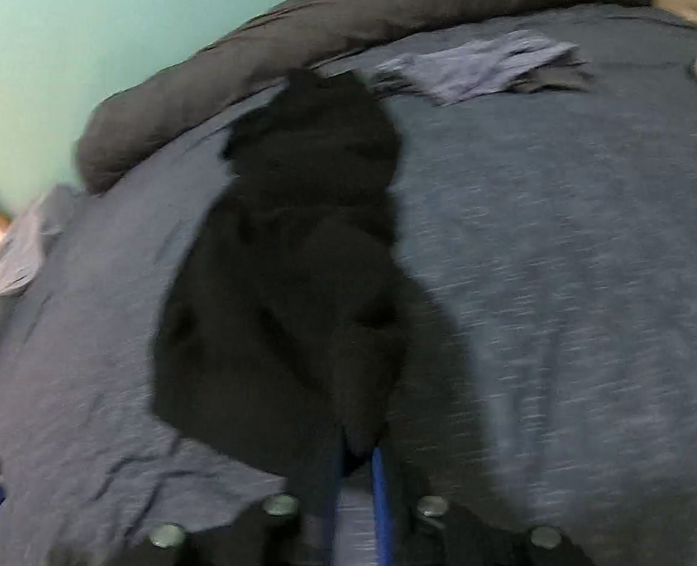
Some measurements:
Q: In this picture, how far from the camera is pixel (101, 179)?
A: 36.5 inches
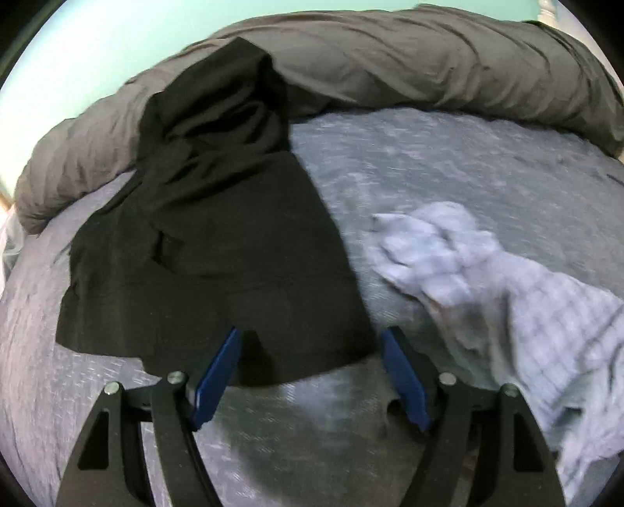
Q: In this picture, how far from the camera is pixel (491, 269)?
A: 3.3 inches
